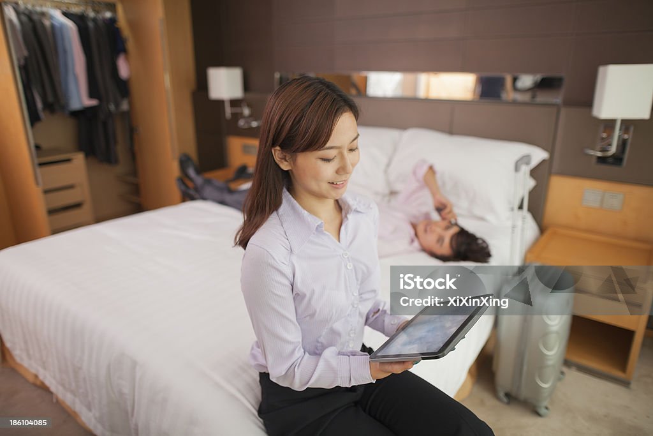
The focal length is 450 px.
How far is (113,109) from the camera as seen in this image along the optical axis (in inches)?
143

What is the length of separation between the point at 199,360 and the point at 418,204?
4.40ft

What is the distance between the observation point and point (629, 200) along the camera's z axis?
7.15 feet

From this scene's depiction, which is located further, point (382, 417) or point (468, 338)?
point (468, 338)

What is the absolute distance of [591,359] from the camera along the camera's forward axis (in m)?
2.11

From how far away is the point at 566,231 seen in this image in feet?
7.70

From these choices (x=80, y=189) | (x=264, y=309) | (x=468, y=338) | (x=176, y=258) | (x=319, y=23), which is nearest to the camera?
(x=264, y=309)

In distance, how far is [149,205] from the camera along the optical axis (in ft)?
13.4

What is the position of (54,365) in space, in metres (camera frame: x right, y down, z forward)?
(-1.03, 0.56, 1.71)

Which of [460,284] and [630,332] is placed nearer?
[460,284]

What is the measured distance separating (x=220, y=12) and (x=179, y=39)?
0.43 metres

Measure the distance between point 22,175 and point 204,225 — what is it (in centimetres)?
160

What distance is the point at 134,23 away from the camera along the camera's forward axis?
3498 millimetres

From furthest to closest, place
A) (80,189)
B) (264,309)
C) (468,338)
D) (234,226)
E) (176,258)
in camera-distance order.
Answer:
(80,189), (234,226), (176,258), (468,338), (264,309)

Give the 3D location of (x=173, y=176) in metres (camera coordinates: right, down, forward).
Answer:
(-1.24, -0.34, 3.67)

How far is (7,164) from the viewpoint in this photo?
310cm

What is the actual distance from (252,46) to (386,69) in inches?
47.7

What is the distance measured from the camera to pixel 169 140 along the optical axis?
359cm

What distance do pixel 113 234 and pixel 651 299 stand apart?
2457 millimetres

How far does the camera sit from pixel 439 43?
104 inches

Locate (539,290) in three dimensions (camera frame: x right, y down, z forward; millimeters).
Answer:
(865, 292, 1827)

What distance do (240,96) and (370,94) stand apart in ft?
3.63

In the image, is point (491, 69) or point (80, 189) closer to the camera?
point (491, 69)
